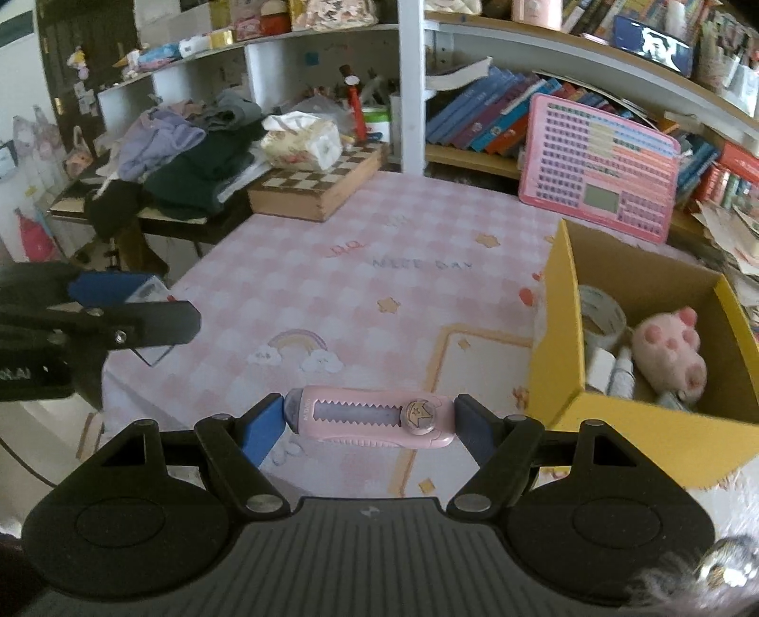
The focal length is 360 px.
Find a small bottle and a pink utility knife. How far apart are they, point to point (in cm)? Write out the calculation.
Small bottle: pixel (623, 382), depth ≈ 27.1 cm
Pink utility knife: pixel (393, 418), depth ≈ 12.9 cm
Offset in the image plane ≈ 23.7 cm
Depth offset = 27.1 - 12.9 = 14.2 cm
Distance = √(offset in the image plane² + depth offset²) = √(23.7² + 14.2²) = 27.6 cm
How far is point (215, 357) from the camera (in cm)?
35.9
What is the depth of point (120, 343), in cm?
10.6
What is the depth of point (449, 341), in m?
0.36
